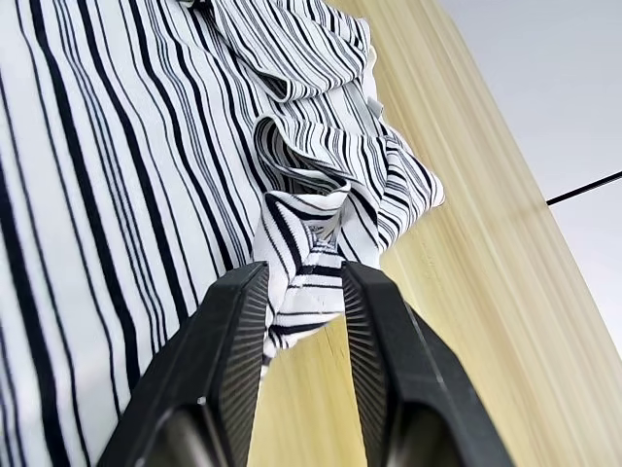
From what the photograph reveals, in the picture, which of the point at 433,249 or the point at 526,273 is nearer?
the point at 433,249

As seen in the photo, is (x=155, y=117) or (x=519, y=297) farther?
(x=519, y=297)

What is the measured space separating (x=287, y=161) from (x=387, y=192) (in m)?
0.094

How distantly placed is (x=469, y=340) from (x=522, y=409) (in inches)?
3.35

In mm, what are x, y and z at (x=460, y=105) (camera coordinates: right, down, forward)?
(261, -252, 513)

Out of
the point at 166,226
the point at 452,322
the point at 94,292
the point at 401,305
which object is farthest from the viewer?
the point at 452,322

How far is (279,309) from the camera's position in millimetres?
122

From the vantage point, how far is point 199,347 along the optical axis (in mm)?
59

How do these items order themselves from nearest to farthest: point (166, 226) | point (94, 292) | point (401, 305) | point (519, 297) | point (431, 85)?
point (401, 305) → point (94, 292) → point (166, 226) → point (519, 297) → point (431, 85)

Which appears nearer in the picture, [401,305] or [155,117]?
[401,305]

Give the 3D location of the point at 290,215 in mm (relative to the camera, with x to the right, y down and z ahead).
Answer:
(-8, -15, 124)

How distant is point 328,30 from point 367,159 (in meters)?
0.136

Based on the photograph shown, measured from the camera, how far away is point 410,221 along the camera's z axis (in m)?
0.233

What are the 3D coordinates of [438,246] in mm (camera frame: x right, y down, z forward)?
(119, -4, 272)

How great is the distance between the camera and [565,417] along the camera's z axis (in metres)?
0.317

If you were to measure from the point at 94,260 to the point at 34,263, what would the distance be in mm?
15

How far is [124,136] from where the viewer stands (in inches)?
4.71

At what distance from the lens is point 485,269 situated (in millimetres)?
324

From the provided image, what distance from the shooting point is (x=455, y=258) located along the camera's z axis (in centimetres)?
28.5

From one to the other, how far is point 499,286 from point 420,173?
0.566ft

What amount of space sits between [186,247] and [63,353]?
51 millimetres

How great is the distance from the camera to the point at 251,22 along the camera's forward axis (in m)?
0.211

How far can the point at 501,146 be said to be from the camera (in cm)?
60.4
